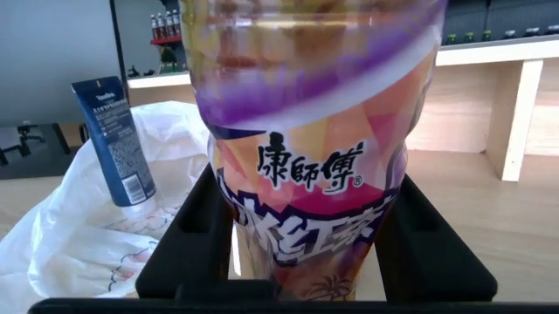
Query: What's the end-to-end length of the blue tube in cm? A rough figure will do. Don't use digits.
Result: Nineteen centimetres
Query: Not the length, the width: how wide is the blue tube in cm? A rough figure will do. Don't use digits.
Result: Six centimetres
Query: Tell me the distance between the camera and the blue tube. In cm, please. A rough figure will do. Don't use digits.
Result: Thirty-six centimetres
